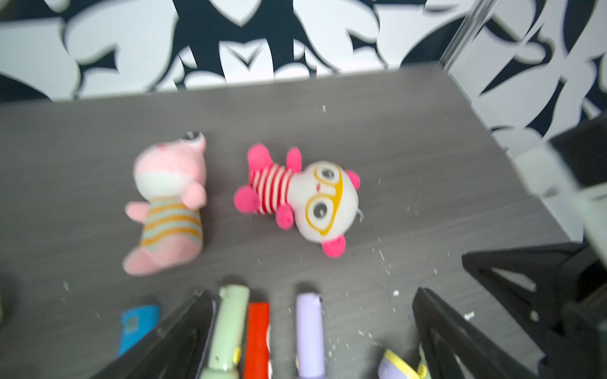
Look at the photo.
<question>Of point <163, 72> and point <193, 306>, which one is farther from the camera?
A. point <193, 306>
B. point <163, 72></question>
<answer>B. point <163, 72></answer>
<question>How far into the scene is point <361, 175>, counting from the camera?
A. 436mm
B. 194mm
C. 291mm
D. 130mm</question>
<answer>A. 436mm</answer>
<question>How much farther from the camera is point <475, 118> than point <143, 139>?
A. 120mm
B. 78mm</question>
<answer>A. 120mm</answer>
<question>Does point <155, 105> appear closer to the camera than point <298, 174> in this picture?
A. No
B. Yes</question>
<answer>A. No</answer>
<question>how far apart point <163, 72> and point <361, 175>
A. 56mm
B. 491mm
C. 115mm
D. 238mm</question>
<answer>B. 491mm</answer>
